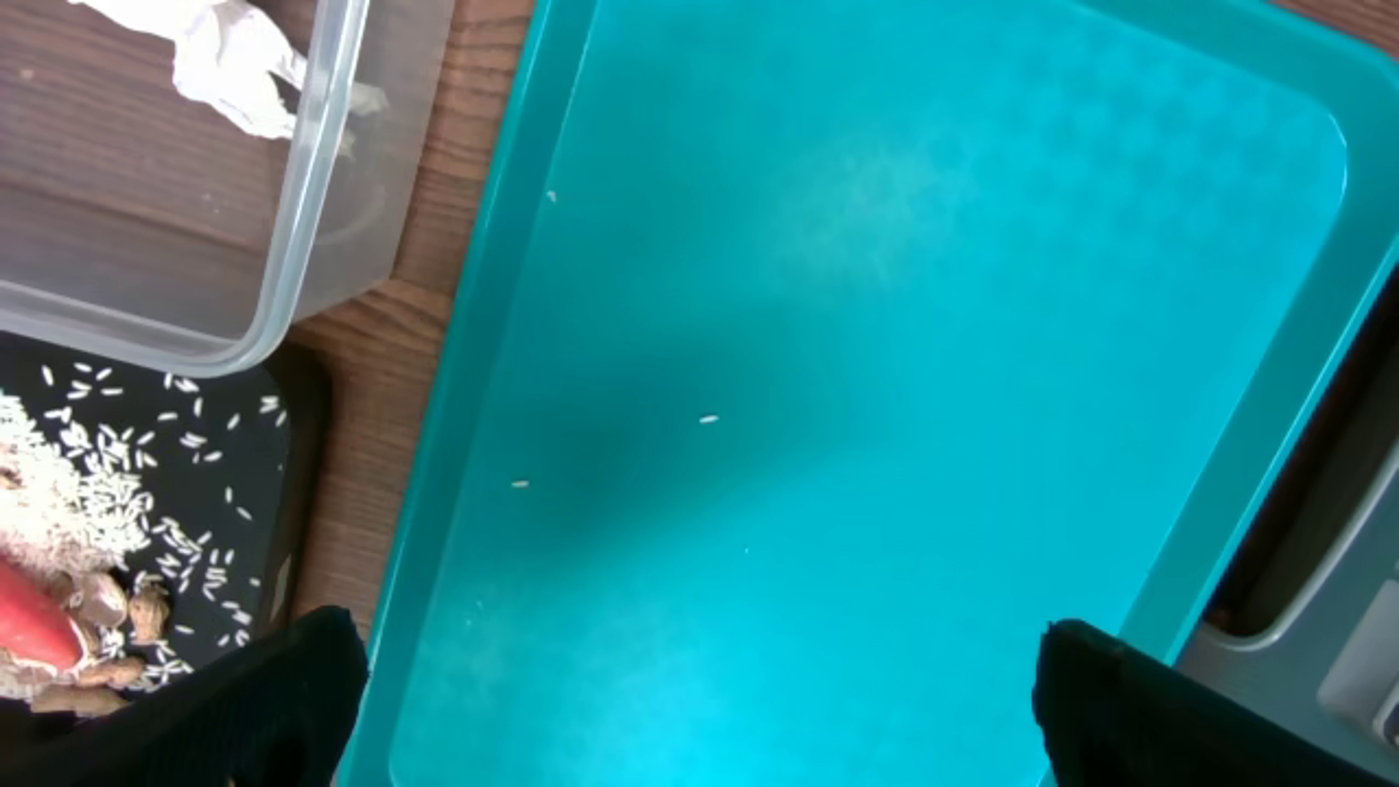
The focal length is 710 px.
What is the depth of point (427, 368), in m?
0.26
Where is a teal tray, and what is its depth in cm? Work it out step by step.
Pixel: (965, 239)
Edges: (433, 393), (1319, 393)
Apparent span = 1319 - 433 = 886 px
Real span ≈ 31.9 cm
Distance = focal length * real span / apparent span = 710 * 31.9 / 886 = 25.6 cm
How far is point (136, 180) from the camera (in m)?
0.24
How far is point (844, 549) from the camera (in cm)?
27.8
